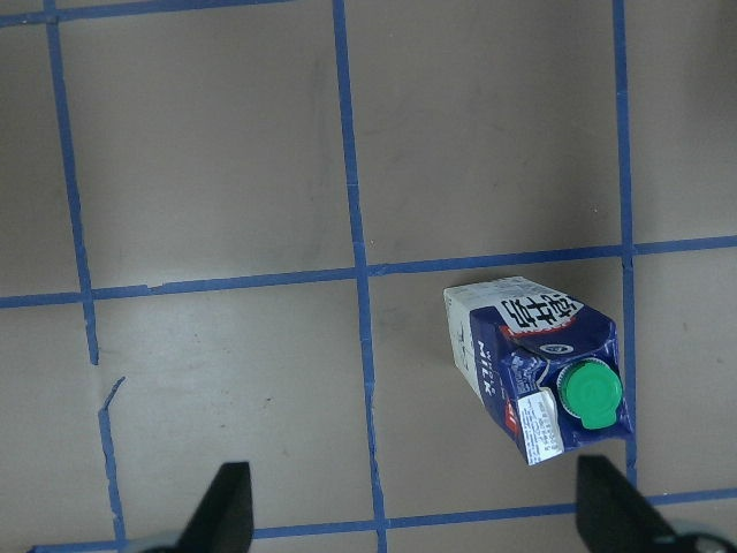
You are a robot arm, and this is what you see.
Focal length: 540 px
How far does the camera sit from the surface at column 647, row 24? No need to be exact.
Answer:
around 452 mm
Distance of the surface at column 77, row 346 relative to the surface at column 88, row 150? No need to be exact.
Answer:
around 174 mm
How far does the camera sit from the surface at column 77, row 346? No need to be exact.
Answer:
around 482 mm
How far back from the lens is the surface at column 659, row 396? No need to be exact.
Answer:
around 492 mm
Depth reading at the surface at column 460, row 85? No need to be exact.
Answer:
around 457 mm
